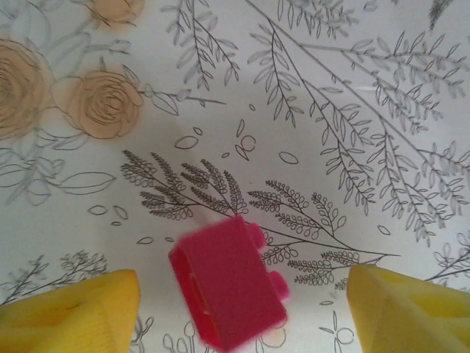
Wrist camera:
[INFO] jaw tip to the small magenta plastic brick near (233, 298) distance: 14 mm.
